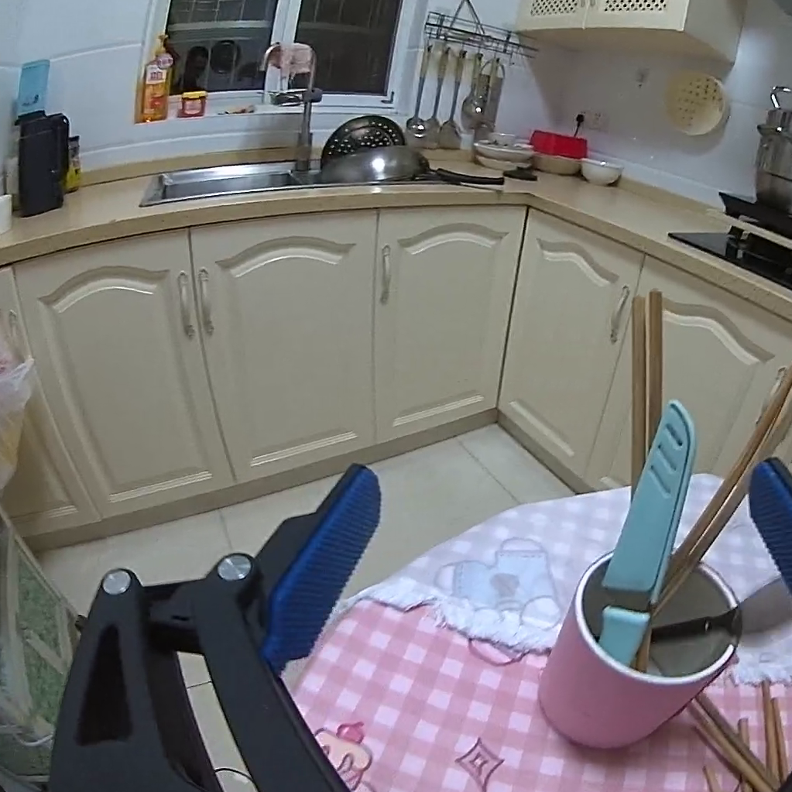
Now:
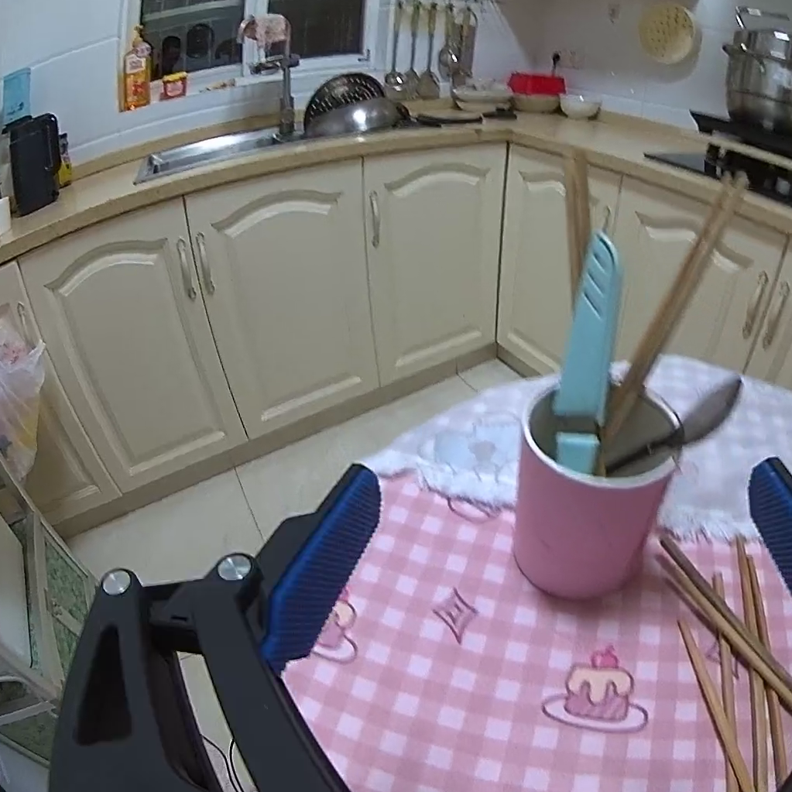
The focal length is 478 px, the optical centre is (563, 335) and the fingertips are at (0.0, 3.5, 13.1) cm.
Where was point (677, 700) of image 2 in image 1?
out of view
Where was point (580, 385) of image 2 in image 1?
[636, 562]
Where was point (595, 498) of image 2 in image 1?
[644, 690]
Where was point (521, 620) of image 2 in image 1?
[547, 770]
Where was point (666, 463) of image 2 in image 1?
[722, 654]
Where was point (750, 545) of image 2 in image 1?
[775, 687]
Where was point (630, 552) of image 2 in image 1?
[665, 718]
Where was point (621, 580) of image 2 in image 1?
[651, 731]
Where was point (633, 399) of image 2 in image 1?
[688, 573]
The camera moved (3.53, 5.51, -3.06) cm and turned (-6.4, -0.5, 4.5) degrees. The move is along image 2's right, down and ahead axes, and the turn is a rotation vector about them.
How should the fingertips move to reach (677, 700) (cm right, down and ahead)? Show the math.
Same point in image 1: out of view, so can't triangulate
Depth ≈ 19.7 cm
Right of the camera ≈ 6.2 cm
Down from the camera ≈ 19.8 cm
Offset = (right, down, depth) − fingertips = (6.2, 19.8, 19.7) − (0.0, 3.5, 13.1) = (6.2, 16.3, 6.6) cm
Between the fingers? no
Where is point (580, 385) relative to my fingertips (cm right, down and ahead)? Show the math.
Same point in image 1: (636, 562)
Lens distortion: too large to triangulate
Depth ≈ 25.0 cm
Right of the camera = (x − centre x) × depth ÷ focal length = (580 − 563) × 25.0 ÷ 478 = 0.9 cm
Down from the camera = (y − centre y) × depth ÷ focal length = (385 − 335) × 25.0 ÷ 478 = 2.6 cm
Offset = (right, down, depth) − fingertips = (0.9, 2.6, 25.0) − (0.0, 3.5, 13.1) = (0.9, -0.9, 11.9) cm
Between the fingers? no
